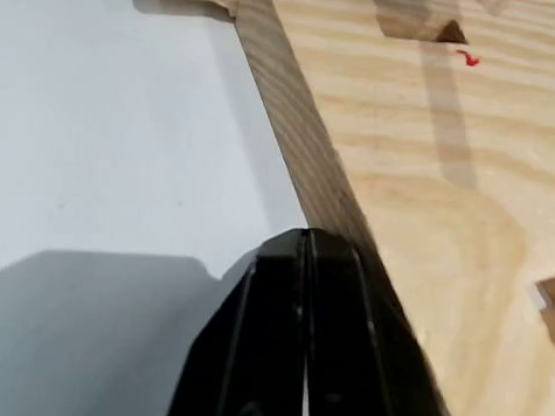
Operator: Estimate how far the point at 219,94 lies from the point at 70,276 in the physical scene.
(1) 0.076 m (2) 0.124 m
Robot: 1
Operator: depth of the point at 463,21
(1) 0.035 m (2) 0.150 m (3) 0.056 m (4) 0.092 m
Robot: 2
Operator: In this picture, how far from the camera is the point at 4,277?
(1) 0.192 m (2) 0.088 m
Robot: 2
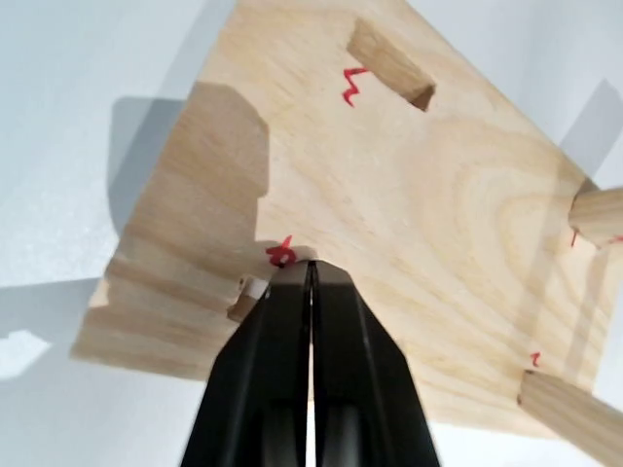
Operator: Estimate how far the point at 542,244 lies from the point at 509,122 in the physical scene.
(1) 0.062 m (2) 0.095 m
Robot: 1
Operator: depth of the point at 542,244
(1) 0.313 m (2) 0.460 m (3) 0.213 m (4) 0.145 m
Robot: 4
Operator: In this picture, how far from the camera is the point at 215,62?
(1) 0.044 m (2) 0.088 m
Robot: 2
